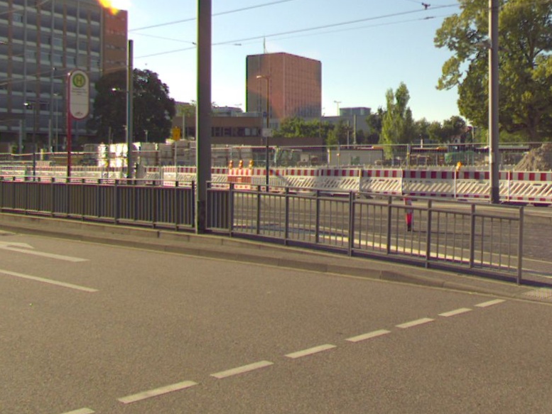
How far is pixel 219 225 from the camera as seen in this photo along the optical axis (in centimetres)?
1286

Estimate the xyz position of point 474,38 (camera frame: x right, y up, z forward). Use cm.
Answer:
(1997, 1645, 6857)

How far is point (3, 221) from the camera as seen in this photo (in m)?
19.6

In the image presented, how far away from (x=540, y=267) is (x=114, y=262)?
726 centimetres

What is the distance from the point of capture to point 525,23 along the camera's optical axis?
2436 inches

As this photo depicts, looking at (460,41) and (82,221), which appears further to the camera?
(460,41)

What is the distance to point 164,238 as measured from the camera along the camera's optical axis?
1415 cm

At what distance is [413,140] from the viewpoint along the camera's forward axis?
5857cm

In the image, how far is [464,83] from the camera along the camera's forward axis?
2658 inches

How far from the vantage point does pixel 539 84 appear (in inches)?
2330

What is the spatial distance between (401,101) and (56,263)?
4890 centimetres

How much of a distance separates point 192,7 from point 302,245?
4.74 metres

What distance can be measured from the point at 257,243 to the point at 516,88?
54656 mm

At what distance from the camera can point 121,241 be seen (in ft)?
49.1

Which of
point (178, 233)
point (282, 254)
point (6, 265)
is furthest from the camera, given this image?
point (178, 233)

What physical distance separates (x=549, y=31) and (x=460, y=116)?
1152cm

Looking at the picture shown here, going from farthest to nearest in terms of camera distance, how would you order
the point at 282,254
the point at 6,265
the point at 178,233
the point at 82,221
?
the point at 82,221, the point at 178,233, the point at 6,265, the point at 282,254

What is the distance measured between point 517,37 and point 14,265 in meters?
59.5

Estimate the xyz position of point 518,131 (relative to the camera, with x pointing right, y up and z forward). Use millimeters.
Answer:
(24303, 7233, 68268)

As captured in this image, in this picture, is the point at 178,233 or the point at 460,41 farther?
the point at 460,41

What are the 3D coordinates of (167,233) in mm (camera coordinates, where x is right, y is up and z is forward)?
(-2021, -480, 14024)

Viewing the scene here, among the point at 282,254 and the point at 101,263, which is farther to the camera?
the point at 101,263

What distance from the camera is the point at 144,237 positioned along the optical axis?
14.5 m
